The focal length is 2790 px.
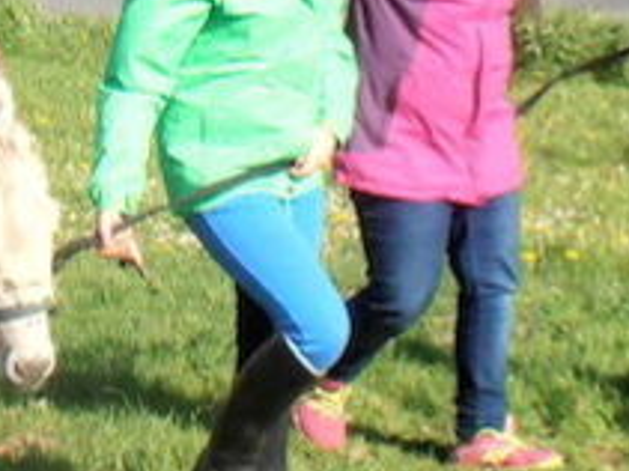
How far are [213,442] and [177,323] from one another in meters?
2.48

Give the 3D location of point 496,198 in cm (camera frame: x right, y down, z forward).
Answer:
(50, -10, 771)

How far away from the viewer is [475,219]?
7.76 meters

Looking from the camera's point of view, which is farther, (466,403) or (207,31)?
(466,403)

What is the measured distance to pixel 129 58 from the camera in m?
6.51

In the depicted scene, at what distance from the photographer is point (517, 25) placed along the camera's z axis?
595 inches

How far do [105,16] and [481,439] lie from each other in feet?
29.6

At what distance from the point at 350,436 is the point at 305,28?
75.6 inches

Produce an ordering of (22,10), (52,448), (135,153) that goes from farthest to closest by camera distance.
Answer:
(22,10) > (52,448) > (135,153)

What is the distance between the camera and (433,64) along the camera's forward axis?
7441 millimetres

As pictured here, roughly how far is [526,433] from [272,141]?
206 centimetres

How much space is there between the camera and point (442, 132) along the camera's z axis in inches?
294

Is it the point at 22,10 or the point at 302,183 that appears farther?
the point at 22,10

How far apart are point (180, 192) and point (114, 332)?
257cm

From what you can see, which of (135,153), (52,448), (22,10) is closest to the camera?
(135,153)

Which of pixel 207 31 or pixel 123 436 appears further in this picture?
pixel 123 436

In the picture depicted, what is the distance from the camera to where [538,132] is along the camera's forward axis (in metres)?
13.2

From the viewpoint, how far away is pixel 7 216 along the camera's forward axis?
6.42m

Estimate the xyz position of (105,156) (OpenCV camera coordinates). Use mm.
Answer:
(-486, -184, 6496)

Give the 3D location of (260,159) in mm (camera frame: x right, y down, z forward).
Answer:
(-129, -183, 6726)

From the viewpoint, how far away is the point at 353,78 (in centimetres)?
695

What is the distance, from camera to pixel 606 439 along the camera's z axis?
8.39m

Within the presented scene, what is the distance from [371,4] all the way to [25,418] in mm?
1731
